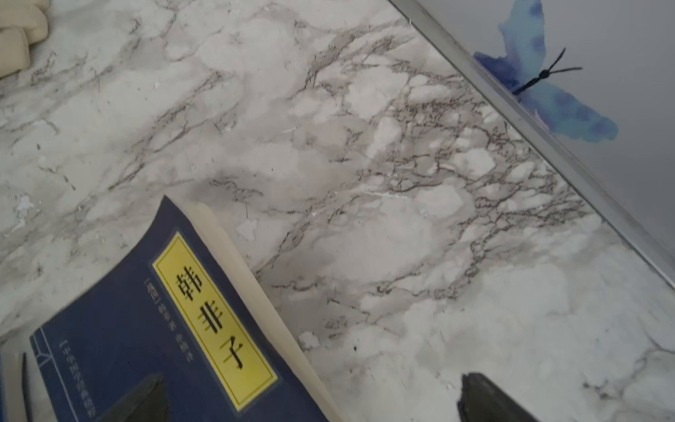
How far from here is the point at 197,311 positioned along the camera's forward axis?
15.2 cm

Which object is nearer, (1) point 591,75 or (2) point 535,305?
(2) point 535,305

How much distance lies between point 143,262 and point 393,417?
6.53 inches

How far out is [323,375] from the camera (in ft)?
0.58

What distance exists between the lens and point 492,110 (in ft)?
0.85

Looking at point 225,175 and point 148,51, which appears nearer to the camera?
point 225,175

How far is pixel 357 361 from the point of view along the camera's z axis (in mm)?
182

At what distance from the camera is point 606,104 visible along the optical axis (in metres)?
0.27

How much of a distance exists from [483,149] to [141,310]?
0.840 ft

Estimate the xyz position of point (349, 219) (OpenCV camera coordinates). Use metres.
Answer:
(0.007, 0.006, 0.215)

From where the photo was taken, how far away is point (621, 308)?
0.21 m

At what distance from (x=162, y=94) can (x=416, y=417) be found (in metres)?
0.28

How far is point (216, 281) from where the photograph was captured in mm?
149

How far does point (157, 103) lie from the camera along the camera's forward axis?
23.8cm

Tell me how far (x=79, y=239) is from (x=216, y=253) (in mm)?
121

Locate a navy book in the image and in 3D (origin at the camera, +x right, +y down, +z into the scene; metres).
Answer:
(198, 374), at (-0.072, 0.079, 0.148)

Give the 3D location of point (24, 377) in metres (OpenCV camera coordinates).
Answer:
(-0.187, 0.093, 0.158)

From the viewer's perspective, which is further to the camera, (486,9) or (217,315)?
(486,9)
